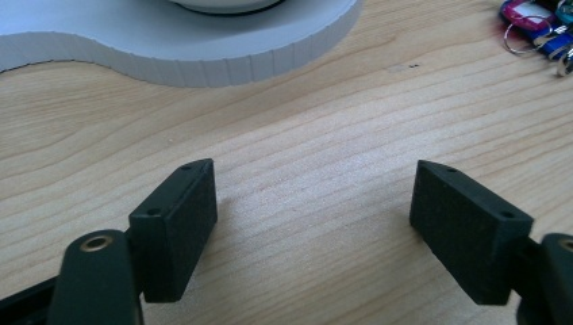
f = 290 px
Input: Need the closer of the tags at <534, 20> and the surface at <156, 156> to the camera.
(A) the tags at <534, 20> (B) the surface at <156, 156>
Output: B
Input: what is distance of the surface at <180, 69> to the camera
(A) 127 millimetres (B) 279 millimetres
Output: A
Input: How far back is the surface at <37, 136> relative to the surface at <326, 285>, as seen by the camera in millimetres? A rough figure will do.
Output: 27 millimetres.
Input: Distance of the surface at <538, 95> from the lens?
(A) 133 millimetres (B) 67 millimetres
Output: A
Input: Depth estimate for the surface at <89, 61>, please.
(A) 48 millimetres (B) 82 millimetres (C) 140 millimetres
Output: C
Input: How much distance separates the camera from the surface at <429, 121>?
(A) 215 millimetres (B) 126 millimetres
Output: B
